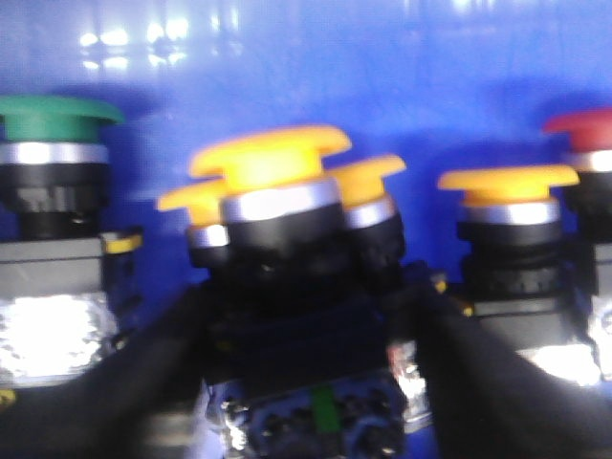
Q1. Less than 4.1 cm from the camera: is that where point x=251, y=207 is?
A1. no

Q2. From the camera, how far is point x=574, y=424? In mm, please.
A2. 60 mm

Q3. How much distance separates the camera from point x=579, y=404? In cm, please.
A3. 6.4 cm

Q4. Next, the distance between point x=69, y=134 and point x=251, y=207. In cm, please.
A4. 6.3 cm

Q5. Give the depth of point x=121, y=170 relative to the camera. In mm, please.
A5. 157 mm

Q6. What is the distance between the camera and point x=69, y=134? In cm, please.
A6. 12.9 cm

